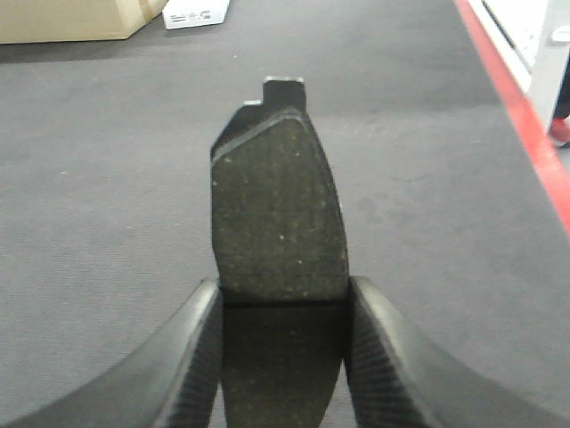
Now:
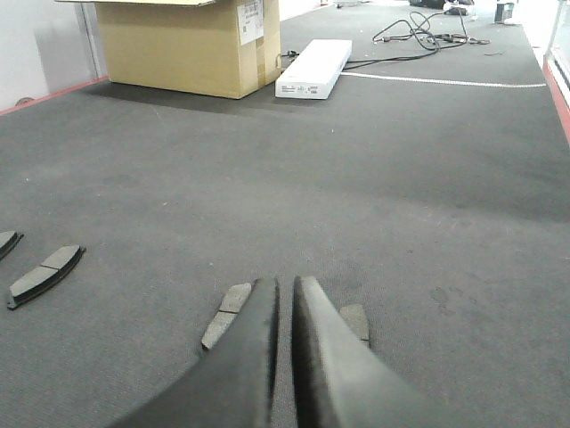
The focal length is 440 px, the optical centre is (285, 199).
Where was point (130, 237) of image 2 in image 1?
[31, 218]
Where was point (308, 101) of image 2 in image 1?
[203, 28]
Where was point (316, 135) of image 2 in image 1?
[218, 65]
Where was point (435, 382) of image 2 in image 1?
hidden
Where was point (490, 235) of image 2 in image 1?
[405, 135]
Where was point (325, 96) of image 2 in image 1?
[220, 20]
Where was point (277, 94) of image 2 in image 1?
[168, 26]
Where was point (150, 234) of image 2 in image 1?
[53, 210]
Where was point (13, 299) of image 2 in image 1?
out of view
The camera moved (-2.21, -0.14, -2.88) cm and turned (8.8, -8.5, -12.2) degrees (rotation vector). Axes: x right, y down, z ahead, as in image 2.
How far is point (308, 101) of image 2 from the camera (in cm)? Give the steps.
Match in image 1: (203, 28)
Lens distortion: small
Corrected for the turn = (203, 28) rotated by (-8.8, 8.5, 12.2) degrees = (300, 97)
Disparity in x = 300 − 308 = -8 px, too small to triangulate
Depth ≈ 114.0 cm
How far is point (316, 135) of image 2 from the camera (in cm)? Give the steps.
Match in image 1: (218, 65)
Lens distortion: small
Corrected for the turn = (218, 65) rotated by (-8.8, 8.5, 12.2) degrees = (306, 133)
Disparity in x = 306 − 316 = -10 px
Pixels from centre = 306 − 285 = 21 px
Depth = (focal length × move right − pixels from centre × move ahead) / disparity = (440 × (-2.21) − 21 × (-2.88)) / (-10) = (-972.4 − (-60.48)) / (-10) = -911.92 / (-10) = 91.2 cm
